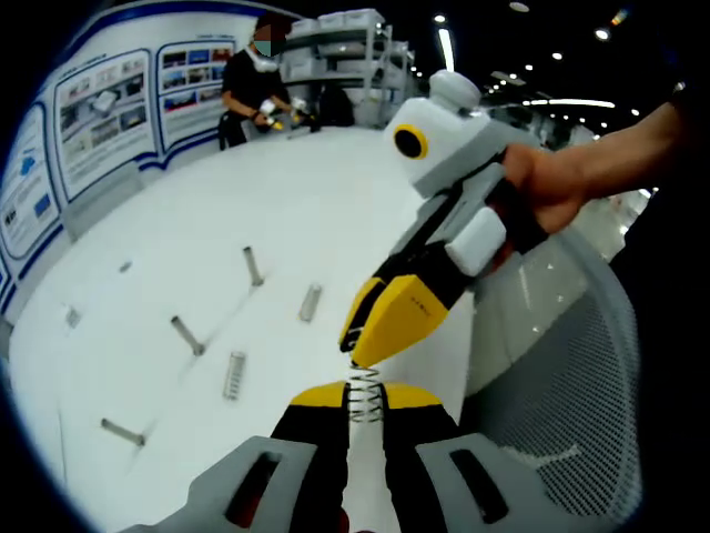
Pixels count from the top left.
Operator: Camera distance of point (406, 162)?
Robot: 15.1 centimeters.
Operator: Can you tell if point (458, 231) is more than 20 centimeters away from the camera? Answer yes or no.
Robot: No.
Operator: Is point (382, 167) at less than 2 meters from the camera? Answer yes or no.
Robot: Yes.
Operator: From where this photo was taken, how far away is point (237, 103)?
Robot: 91.6 centimeters.
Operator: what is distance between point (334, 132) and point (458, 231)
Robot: 147.3 centimeters.
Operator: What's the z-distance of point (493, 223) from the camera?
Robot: 9.9 centimeters.
